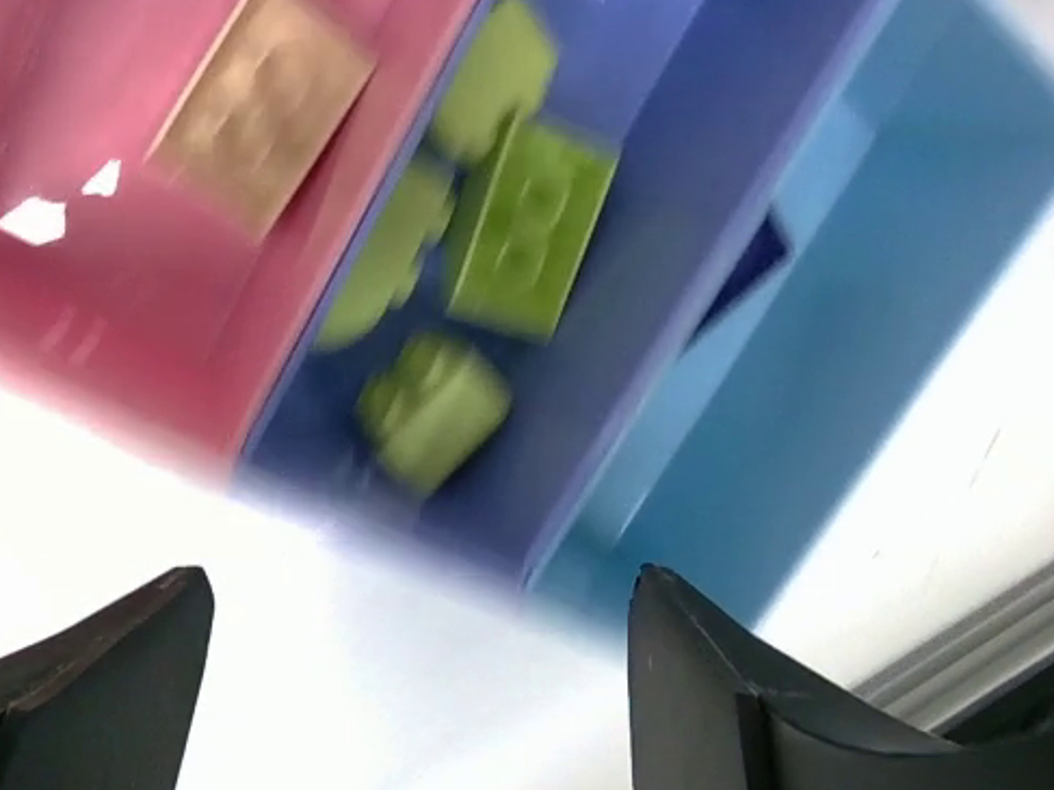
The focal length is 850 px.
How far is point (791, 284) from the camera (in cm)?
27.2
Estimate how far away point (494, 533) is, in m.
0.22
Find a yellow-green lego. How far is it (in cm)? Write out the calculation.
Pixel: (533, 219)
Edges: (460, 201), (585, 250)
Apparent size = sqrt((585 - 460)^2 + (250 - 201)^2) = 134 px
Physical size ≈ 3.5 cm
Depth = focal length * physical size / apparent size = 850 * 3.5 / 134 = 22.2 cm
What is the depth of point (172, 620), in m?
0.13
